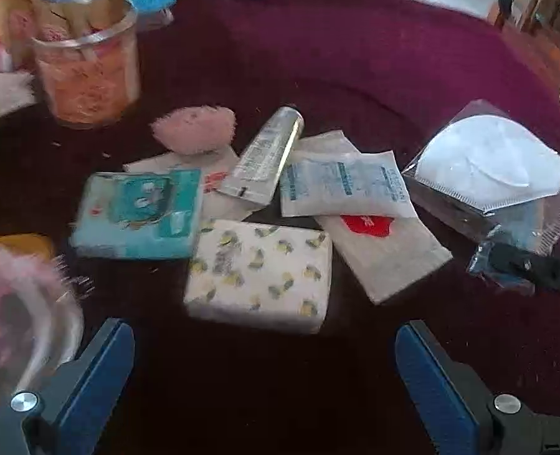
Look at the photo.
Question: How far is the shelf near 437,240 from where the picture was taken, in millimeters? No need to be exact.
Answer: I'd need a view that shows the shelf, and this one doesn't.

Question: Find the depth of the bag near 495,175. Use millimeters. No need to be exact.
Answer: Looks like 257 millimetres.

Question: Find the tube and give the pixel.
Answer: 268,156

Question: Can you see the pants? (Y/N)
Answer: N

